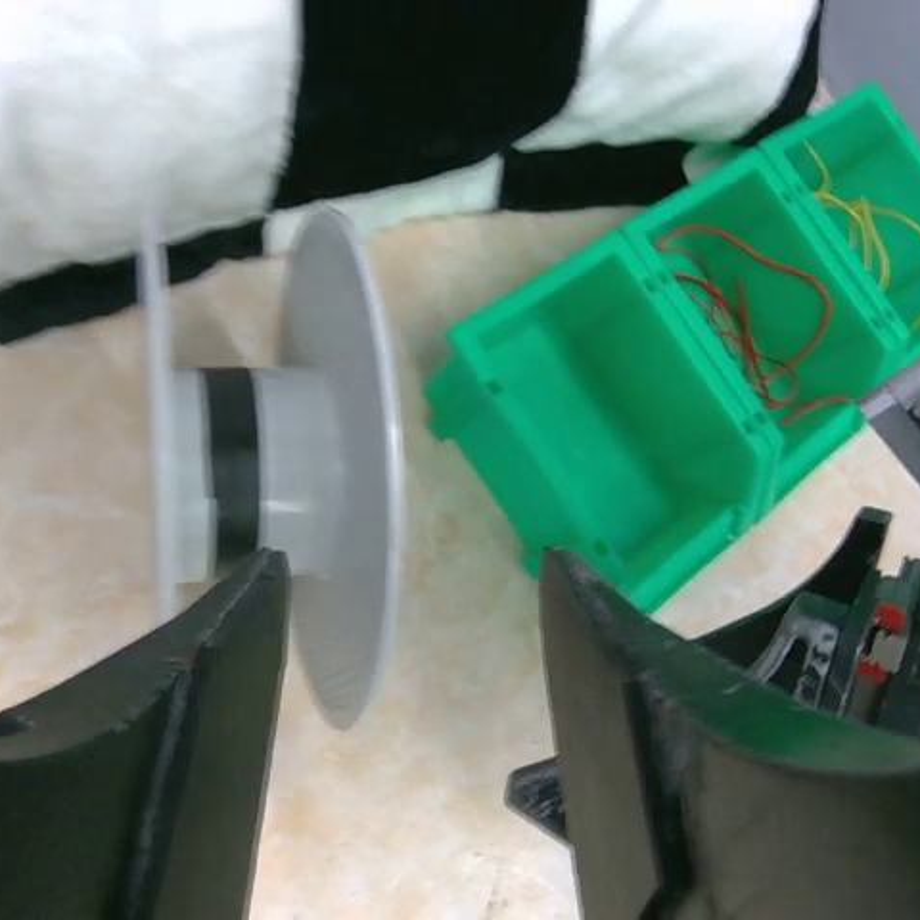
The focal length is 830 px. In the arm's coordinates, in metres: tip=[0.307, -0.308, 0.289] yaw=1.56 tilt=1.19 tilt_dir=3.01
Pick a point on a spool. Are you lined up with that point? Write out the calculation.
Spool: at (319, 470)
Where the gripper would land, going straight down: (242, 662)
Offset right in the image ~ 0.009 m
Offset up in the image ~ 0.061 m
Image right, in the arm's axes = (cos(yaw), sin(yaw)) = (cos(1.56), sin(1.56)) = (0.011, 1.000)
Image up, in the arm's axes = (-sin(yaw), cos(yaw)) = (-1.000, 0.011)
Move = offset right * image right + offset up * image up = 0.009 * (0.011, 1.000) + 0.061 * (-1.000, 0.011) = (-0.061, 0.010) m
Target = tip + move = (0.307, -0.308) + (-0.061, 0.010) = (0.246, -0.298) m
Length of the move = sqrt((-0.061)**2 + 0.010**2) = 0.062 m
Lined up (within 0.02 m)? 0.062 >= 0.02, so no
